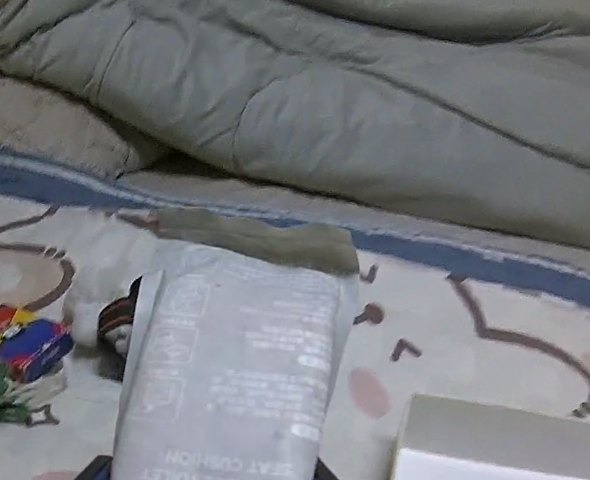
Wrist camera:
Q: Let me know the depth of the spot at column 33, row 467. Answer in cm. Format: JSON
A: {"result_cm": 29.4}
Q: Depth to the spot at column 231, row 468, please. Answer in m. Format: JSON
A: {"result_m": 0.109}
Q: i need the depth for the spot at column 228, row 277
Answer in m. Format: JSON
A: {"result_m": 0.146}
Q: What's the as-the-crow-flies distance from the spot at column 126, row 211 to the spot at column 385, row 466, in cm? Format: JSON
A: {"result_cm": 36.7}
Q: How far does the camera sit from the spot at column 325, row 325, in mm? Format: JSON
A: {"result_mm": 135}
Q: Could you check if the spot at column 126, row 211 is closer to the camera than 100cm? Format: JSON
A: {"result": true}
